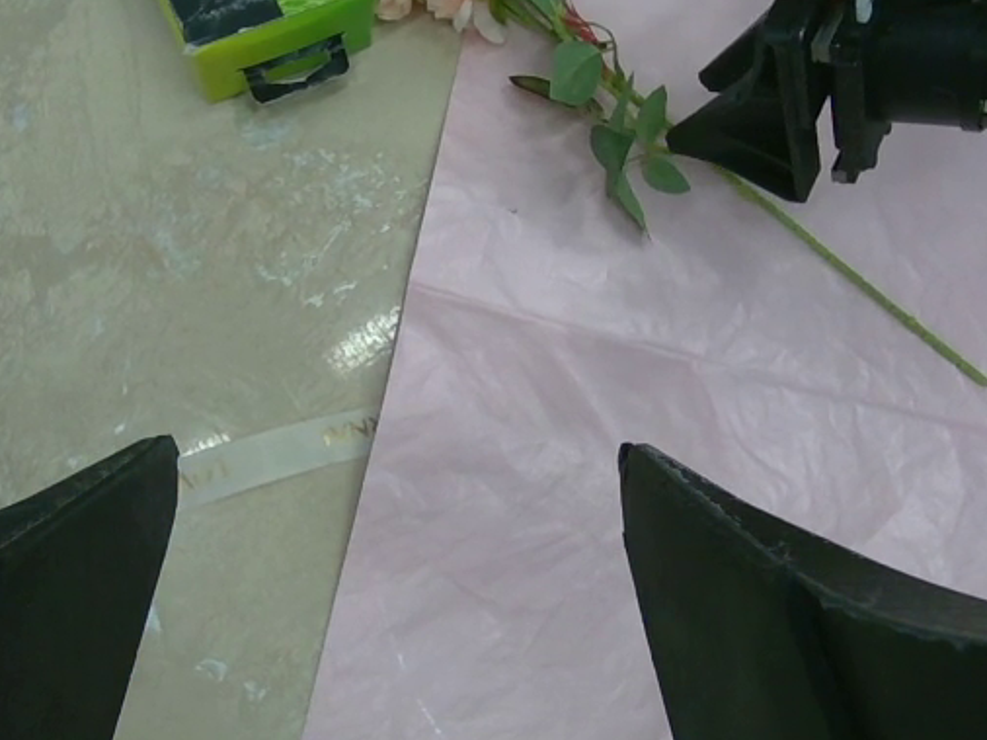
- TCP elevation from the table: 24 centimeters
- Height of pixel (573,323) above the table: 0 centimeters
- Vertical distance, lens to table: 39 centimeters
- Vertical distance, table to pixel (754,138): 8 centimeters
